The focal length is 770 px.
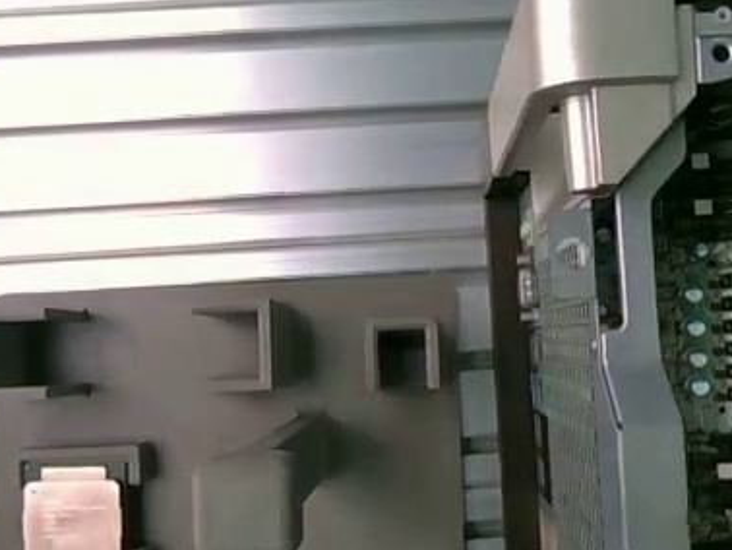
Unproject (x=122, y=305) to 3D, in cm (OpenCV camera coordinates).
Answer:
(-11.3, 1.4, 37.0)

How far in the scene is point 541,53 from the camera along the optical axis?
204 millimetres

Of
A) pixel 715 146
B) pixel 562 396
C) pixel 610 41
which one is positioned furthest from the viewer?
pixel 715 146

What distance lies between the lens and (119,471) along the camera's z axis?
351mm

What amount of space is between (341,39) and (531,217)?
135 millimetres

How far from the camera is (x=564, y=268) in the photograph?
0.685ft

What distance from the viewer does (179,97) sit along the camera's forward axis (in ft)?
1.251

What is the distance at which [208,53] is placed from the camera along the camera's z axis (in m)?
0.382

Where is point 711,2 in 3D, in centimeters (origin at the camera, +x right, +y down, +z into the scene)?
(9.0, -7.1, 19.6)

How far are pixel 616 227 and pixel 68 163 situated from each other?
27.6 centimetres

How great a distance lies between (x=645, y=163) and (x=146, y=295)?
24.5 centimetres

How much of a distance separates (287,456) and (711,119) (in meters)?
0.224

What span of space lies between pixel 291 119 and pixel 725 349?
229 millimetres

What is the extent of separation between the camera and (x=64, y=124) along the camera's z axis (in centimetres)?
38.4

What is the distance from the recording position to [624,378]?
0.657ft

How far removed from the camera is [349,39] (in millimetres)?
378

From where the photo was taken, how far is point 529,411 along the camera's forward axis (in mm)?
340

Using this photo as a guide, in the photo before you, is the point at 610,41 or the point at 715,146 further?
the point at 715,146

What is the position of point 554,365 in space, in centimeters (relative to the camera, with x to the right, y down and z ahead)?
(7.1, 3.4, 28.1)

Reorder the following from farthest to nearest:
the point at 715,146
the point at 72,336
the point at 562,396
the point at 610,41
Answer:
the point at 72,336 > the point at 715,146 > the point at 562,396 > the point at 610,41

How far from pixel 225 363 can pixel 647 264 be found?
216 mm

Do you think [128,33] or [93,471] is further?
[128,33]

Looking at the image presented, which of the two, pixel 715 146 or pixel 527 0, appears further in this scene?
pixel 715 146
